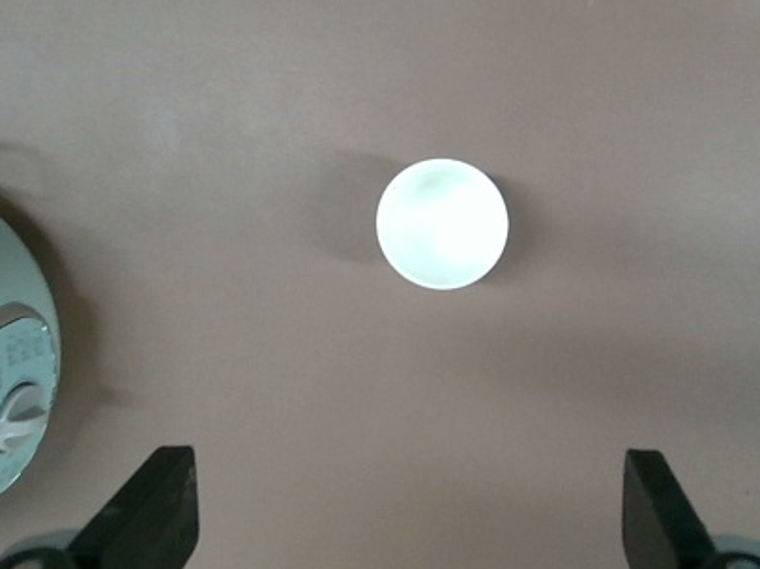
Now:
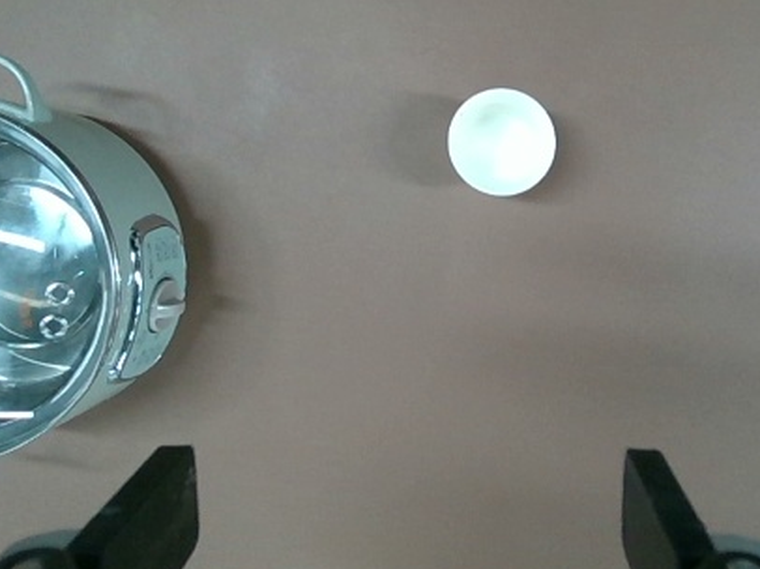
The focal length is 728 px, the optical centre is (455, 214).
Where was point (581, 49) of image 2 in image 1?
[543, 104]
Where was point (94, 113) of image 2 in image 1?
out of view
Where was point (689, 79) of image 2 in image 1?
[669, 142]
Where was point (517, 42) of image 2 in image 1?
[468, 93]
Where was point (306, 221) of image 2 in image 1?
[211, 301]
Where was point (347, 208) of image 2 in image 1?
[261, 287]
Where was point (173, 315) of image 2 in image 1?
[32, 431]
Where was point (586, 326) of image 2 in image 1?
[543, 429]
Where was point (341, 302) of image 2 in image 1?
[253, 398]
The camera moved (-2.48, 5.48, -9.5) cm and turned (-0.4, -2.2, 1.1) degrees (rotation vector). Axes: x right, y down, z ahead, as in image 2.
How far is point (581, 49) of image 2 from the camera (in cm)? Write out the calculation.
Same point in image 1: (543, 104)
Lens distortion: small
With the camera's turn undone = (543, 104) rotated by (0.4, 2.2, -1.1) degrees = (569, 96)
Shift in y = 96 - 49 = 47 px
Pixels from centre = 96 - 214 = -118 px
Depth = (focal length * move down - pixels from centre * move ahead) / shift = (728 * 5.48 - (-118) * (-9.5)) / 47 = (3989.44 - 1121) / 47 = 2868.44 / 47 = 61.0 cm
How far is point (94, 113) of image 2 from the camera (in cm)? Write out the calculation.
Same point in image 1: out of view, so can't triangulate
Estimated depth: about 60.2 cm
